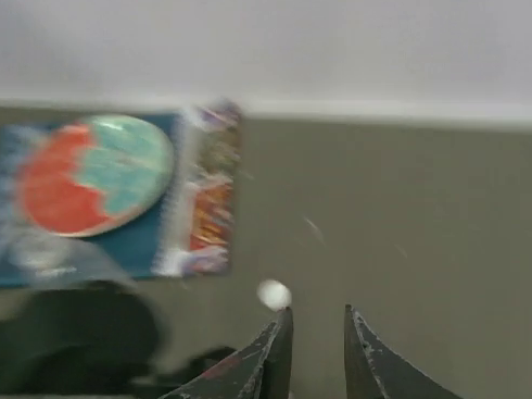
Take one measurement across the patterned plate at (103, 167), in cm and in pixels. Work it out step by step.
Real size ≈ 22.5 cm
Edges: (17, 203), (172, 147)
Apparent size = √((172 - 17)² + (203 - 147)²) = 165 px
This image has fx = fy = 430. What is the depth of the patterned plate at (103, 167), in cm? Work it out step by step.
Depth = focal length × real size / apparent size = 430 × 22.5 / 165 = 58.6 cm
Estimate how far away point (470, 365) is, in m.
0.466
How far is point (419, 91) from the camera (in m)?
0.642
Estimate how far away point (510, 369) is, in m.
0.462
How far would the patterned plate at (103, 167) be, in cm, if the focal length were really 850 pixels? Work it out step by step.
Depth = focal length × real size / apparent size = 850 × 22.5 / 165 = 115.9 cm
